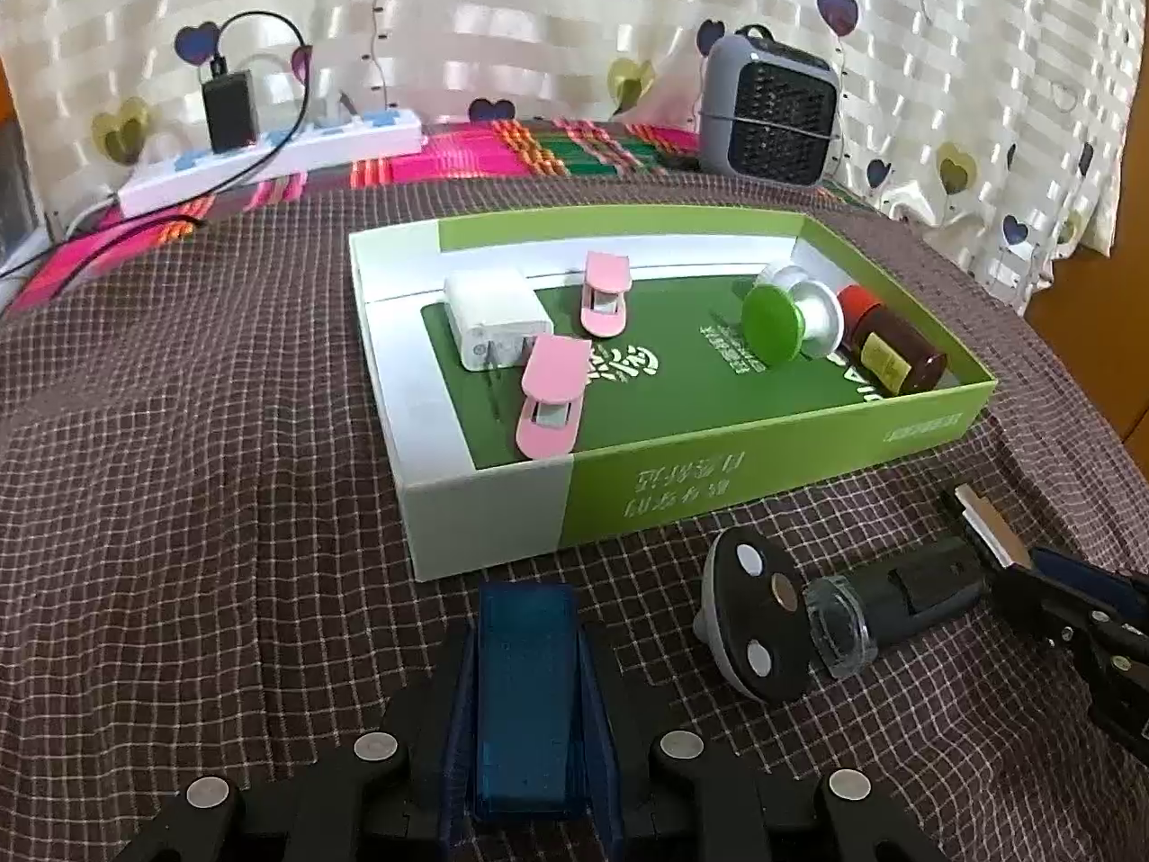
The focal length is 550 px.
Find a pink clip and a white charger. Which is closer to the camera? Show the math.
Pink clip: pixel (554, 378), depth ≈ 15.3 cm
White charger: pixel (494, 313), depth ≈ 18.3 cm
Compare the depths: 15.3 < 18.3
Answer: pink clip
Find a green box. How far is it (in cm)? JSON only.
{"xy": [684, 386], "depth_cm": 19.4}
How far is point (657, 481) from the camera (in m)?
0.134
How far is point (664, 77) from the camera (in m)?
0.426
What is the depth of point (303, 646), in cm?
12.8
